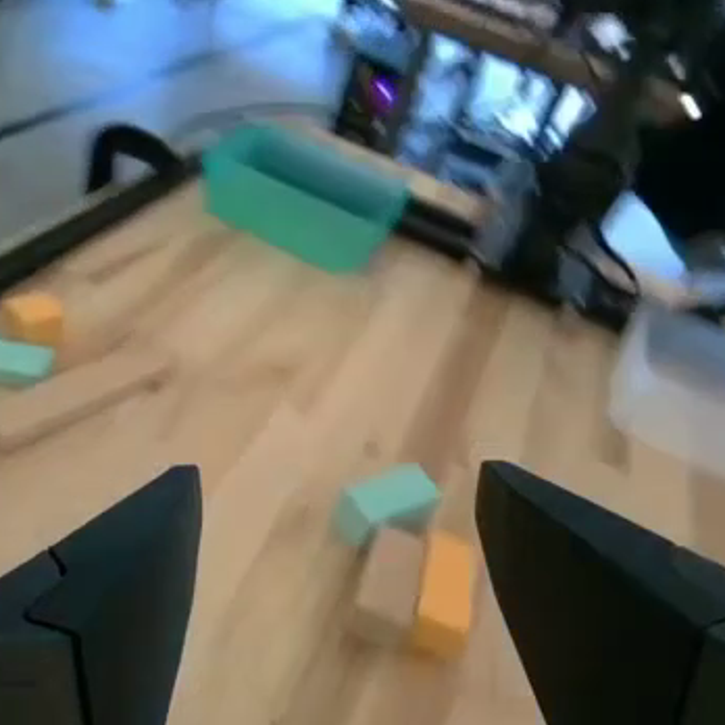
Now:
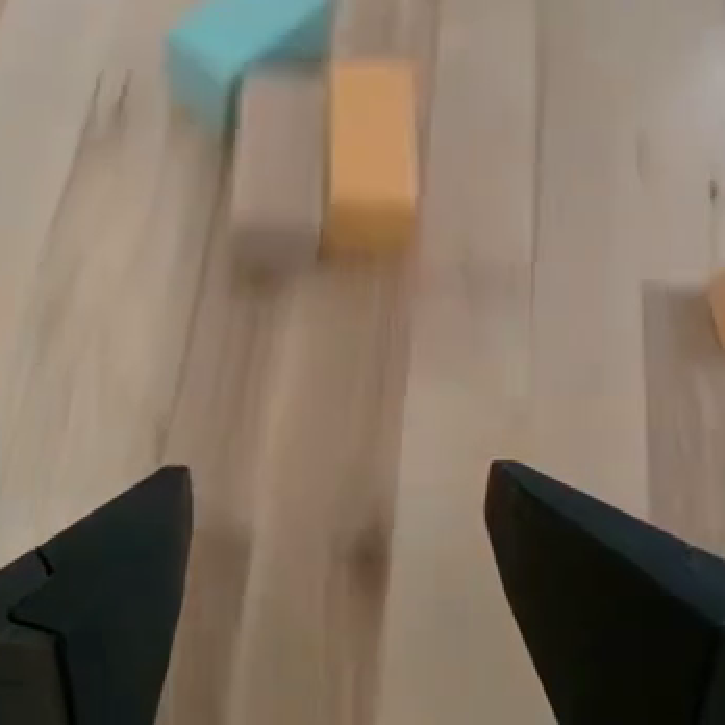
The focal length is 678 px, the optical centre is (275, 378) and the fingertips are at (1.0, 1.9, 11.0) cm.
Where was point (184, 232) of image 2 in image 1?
[320, 602]
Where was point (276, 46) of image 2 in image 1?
[401, 515]
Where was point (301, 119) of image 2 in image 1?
[409, 559]
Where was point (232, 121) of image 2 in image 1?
[366, 549]
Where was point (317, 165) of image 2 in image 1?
[413, 588]
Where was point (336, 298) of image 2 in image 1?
[405, 677]
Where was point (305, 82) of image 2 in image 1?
[413, 539]
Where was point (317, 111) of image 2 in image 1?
[419, 557]
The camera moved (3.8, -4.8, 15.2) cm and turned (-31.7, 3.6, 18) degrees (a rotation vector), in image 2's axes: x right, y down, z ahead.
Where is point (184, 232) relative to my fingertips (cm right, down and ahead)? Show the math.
Same point in image 1: (320, 602)
Lens distortion: small
Corrected for the turn = (320, 602) rotated by (31.7, -3.6, -18) degrees = (283, 204)
Disparity in x = 283 - 184 = 99 px
Pixels from centre = 283 - 275 = 8 px
Depth = (focal length * move right - pixels from centre * move ahead) / disparity = (678 * 3.8 - 8 * 15.2) / 99 = (2576.4 - 121.6) / 99 = 2454.8 / 99 = 24.8 cm
Right of the camera = (x - centre x) * depth / focal length = (184 - 275) * 24.8 / 678 = -3.3 cm
Down from the camera = (y - centre y) * depth / focal length = (232 - 378) * 24.8 / 678 = -5.3 cm
Offset = (right, down, depth) - fingertips = (-3.3, -5.3, 24.8) - (1.0, 1.9, 11.0) = (-4.3, -7.2, 13.8) cm
Between the fingers? no
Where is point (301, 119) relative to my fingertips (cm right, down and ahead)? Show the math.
Same point in image 1: (409, 559)
Lens distortion: small
Corrected for the turn = (409, 559) rotated by (31.7, -3.6, -18) degrees = (357, 135)
Disparity in x = 357 - 301 = 56 px
Pixels from centre = 357 - 275 = 82 px
Depth = (focal length * move right - pixels from centre * move ahead) / disparity = (678 * 3.8 - 82 * 15.2) / 56 = (2576.4 - 1246.4) / 56 = 1330 / 56 = 23.8 cm
Right of the camera = (x - centre x) * depth / focal length = (301 - 275) * 23.8 / 678 = 0.9 cm
Down from the camera = (y - centre y) * depth / focal length = (119 - 378) * 23.8 / 678 = -9.1 cm
Offset = (right, down, depth) - fingertips = (0.9, -9.1, 23.8) - (1.0, 1.9, 11.0) = (-0.1, -11.0, 12.8) cm
Between the fingers? no
